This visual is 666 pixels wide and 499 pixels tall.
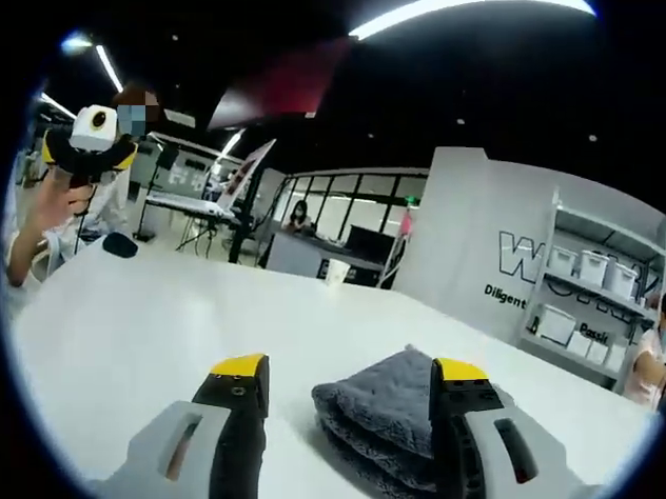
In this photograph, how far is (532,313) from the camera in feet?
4.799

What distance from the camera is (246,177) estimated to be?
594 mm

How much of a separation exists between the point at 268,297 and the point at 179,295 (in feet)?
0.624

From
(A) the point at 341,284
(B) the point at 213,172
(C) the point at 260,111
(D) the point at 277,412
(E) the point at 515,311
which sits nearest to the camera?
(D) the point at 277,412

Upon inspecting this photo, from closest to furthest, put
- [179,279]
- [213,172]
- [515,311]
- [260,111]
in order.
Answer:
[179,279], [260,111], [515,311], [213,172]

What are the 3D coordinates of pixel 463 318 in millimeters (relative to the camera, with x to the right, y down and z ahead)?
(1514, 796, 2200)

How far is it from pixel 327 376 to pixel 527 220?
2791 mm

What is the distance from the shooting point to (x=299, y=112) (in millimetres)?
490

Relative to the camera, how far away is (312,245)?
93.17 inches

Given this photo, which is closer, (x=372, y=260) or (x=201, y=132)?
(x=372, y=260)

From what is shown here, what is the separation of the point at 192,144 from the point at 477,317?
7.401 m

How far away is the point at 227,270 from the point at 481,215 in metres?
2.715

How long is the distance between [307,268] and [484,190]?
230.4 cm

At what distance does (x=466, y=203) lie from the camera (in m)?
2.340

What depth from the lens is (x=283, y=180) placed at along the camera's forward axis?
20.233ft

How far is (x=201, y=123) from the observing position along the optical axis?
13.200 feet

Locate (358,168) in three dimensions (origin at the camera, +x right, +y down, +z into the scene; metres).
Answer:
(0.574, -1.847, 4.856)

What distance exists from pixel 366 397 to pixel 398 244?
272.1cm

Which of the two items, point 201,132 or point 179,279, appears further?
point 201,132

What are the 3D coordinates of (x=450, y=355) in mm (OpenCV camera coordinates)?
(258, 232, 403)

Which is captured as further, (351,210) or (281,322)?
(351,210)

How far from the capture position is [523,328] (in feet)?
4.055

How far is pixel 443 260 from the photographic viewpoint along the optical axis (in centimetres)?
242.3
